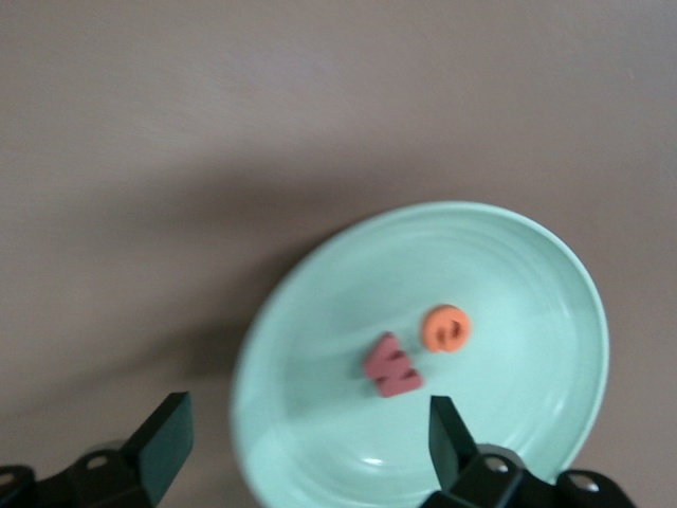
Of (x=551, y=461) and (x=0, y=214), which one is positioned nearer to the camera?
(x=0, y=214)

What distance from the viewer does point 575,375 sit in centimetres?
22.7

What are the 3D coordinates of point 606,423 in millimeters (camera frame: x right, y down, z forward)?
(171, 109, 262)

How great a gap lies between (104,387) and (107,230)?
0.257 feet

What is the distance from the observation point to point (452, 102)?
0.197m

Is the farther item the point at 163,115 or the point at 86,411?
the point at 86,411

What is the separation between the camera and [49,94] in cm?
16.6

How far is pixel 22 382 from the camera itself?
191 millimetres

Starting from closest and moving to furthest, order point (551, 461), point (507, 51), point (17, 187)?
point (17, 187), point (507, 51), point (551, 461)

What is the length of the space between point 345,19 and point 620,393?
0.892 ft

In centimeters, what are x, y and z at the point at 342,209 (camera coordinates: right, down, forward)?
(0.1, -2.3, 20.0)

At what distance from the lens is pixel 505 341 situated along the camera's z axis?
0.751ft

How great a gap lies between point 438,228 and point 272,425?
129 mm

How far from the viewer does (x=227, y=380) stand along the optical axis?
0.209 m

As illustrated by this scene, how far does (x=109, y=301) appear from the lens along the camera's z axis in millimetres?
189

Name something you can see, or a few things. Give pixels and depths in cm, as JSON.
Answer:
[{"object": "green plate", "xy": [518, 413], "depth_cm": 23.8}]

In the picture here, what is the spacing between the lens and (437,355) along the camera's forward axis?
224 millimetres

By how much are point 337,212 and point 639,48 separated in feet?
0.579
